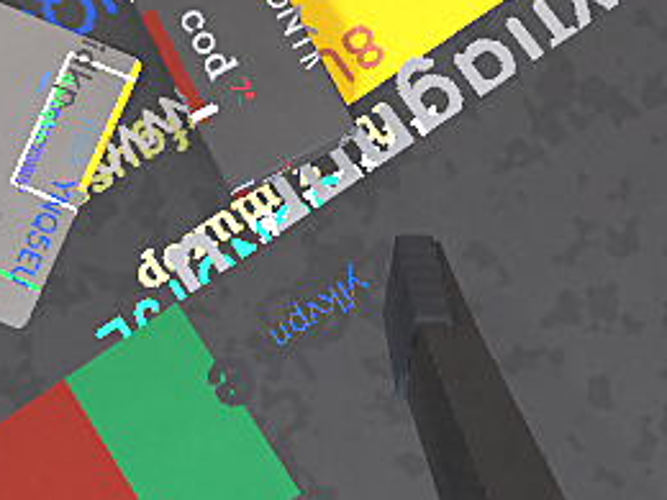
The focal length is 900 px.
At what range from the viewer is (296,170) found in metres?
0.257

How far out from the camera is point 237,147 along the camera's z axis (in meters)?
0.236

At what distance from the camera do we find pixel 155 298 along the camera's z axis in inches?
9.99

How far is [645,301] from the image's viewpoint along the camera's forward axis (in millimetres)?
259

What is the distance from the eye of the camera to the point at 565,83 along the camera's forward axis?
26.2cm

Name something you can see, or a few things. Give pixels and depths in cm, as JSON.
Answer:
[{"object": "card", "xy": [8, 157], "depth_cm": 25.4}, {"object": "box", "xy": [229, 34], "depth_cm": 23.8}]

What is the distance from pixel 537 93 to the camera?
0.261 meters

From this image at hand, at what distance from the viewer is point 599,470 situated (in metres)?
0.256

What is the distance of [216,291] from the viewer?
255 millimetres
